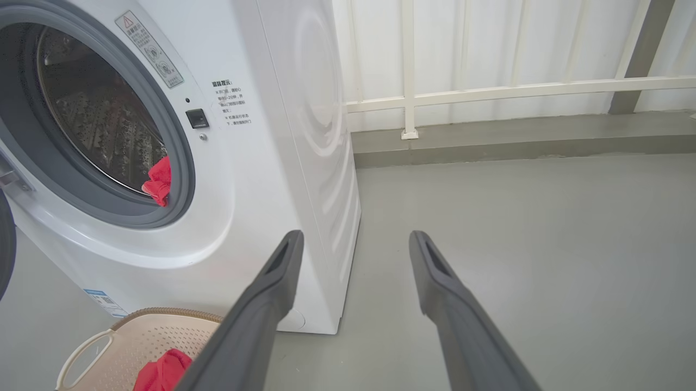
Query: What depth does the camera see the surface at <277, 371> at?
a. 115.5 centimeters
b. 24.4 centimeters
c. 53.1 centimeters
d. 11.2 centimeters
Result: c. 53.1 centimeters
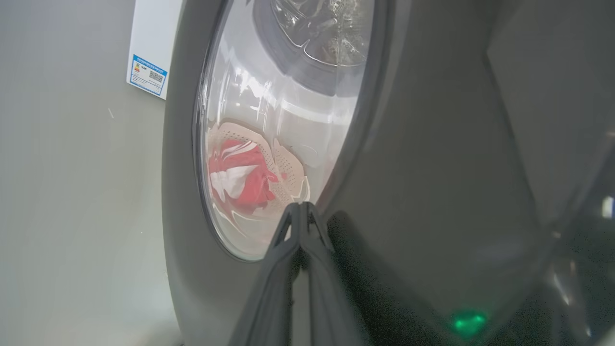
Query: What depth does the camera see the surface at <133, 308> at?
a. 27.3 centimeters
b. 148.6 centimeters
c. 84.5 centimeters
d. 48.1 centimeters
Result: d. 48.1 centimeters
